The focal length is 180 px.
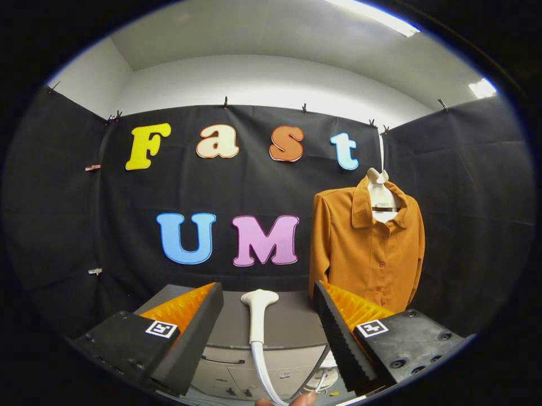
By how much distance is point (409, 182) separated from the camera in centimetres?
93.2

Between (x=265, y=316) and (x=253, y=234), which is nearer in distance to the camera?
(x=265, y=316)

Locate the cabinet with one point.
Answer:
(243, 372)

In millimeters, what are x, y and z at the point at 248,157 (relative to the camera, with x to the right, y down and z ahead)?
(-121, -279, 957)

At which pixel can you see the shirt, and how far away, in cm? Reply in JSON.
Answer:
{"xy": [367, 248], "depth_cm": 45.7}

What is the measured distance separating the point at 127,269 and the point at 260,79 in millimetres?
1633

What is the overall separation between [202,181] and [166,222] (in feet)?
1.001

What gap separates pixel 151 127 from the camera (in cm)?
82.4

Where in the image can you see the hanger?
(381, 197)

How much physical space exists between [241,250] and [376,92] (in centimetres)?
194.9

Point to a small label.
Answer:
[289, 374]

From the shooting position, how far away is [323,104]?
1.103 m

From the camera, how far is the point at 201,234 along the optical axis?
87.8 cm

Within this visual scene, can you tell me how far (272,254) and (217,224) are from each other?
0.346m

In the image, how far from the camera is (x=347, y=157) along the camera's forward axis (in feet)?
3.578

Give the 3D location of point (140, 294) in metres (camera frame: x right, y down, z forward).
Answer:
(-0.781, 0.616, 0.759)

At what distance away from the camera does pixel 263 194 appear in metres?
0.966

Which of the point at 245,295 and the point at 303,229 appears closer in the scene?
the point at 245,295

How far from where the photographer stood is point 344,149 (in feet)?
3.571

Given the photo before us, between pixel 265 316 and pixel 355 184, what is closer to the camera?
pixel 265 316

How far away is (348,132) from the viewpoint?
3.650 ft
